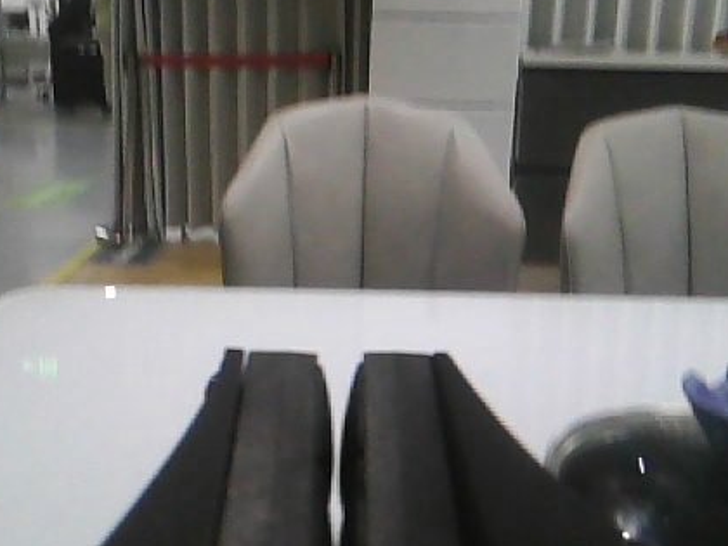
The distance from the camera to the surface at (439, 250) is 4.7 feet.
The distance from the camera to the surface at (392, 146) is 4.8 feet.
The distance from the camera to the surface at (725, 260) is 4.7 feet.
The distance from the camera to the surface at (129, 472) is 1.9 feet.
